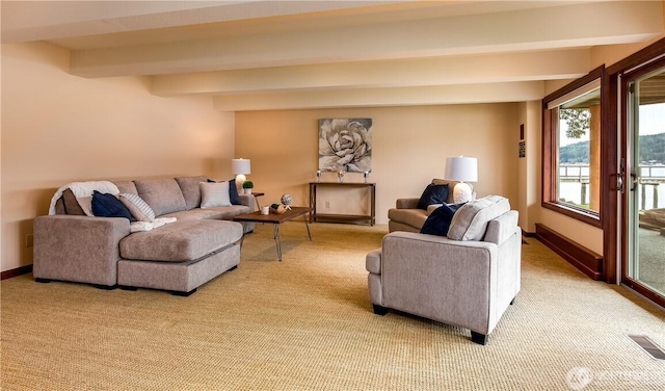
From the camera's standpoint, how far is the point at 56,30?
2.76m

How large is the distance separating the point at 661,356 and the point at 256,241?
14.1 feet

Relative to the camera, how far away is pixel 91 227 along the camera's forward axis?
124 inches

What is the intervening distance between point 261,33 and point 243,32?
0.17m

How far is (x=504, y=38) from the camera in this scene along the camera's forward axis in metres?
3.05

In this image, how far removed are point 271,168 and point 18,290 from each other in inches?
185

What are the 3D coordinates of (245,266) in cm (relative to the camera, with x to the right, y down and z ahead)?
(-94, 77, 390)

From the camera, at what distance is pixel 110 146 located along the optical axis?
4656 mm

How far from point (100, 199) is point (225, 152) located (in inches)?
155

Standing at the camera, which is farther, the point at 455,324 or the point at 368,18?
the point at 368,18

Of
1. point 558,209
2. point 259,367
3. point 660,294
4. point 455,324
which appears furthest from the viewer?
point 558,209

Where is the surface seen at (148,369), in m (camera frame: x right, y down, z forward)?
(-0.99, 0.94, 1.94)

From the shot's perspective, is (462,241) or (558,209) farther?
(558,209)

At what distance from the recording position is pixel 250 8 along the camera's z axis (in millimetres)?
2357

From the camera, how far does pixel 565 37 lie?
2945 millimetres

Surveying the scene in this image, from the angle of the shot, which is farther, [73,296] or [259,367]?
[73,296]

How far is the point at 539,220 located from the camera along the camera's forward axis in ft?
17.9

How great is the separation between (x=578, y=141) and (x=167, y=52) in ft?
16.2

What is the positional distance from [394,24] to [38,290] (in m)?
3.95

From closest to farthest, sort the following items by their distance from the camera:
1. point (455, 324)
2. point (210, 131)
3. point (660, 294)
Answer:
point (455, 324), point (660, 294), point (210, 131)

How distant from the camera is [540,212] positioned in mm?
5410

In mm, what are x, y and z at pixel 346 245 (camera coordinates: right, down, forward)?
(193, 693, 4945)

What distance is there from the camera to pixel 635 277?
3.24 metres
